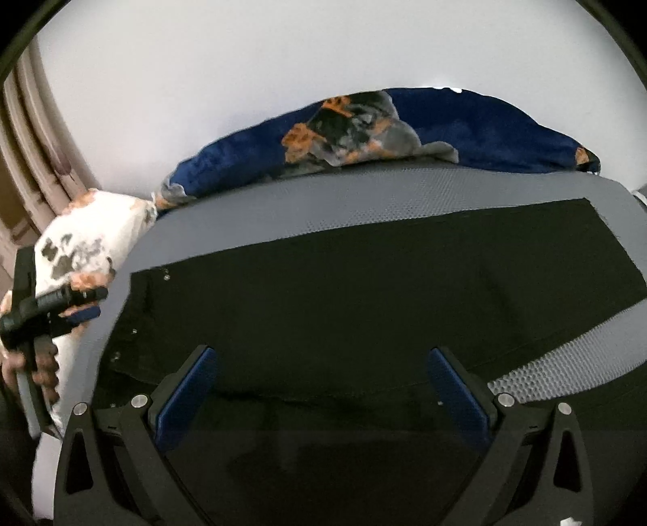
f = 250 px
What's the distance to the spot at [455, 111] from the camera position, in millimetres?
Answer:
290 mm.
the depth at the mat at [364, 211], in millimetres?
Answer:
315 mm.
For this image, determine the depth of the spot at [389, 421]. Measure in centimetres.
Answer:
14.8 cm.
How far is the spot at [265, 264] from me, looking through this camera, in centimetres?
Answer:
29.5 cm.
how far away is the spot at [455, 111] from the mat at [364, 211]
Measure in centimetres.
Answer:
23.2 cm.
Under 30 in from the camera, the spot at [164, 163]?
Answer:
Yes.
